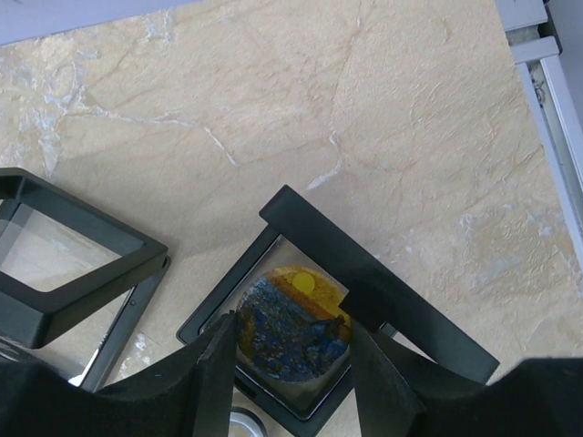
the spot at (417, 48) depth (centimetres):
18.3
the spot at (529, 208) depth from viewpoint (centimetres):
18.0
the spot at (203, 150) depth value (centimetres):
17.5
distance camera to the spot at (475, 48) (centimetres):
18.5
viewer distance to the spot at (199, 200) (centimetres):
17.3
